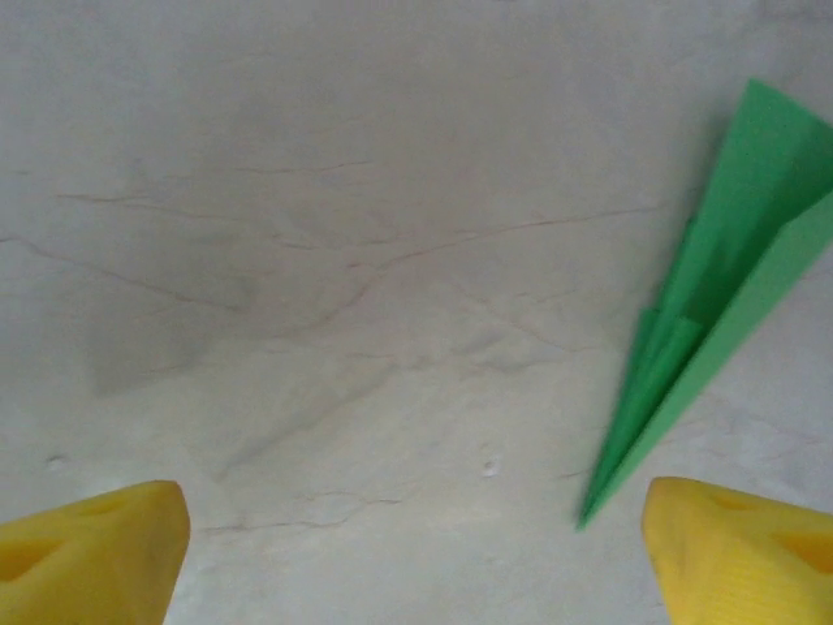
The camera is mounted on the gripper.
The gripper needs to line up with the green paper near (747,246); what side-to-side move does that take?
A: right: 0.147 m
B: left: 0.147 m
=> A: right: 0.147 m
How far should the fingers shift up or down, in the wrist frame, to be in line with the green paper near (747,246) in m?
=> up: 0.002 m
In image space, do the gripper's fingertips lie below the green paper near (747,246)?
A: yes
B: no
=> A: yes
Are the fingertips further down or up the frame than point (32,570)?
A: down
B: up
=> B: up
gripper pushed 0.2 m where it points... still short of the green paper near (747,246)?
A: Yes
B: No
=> B: No
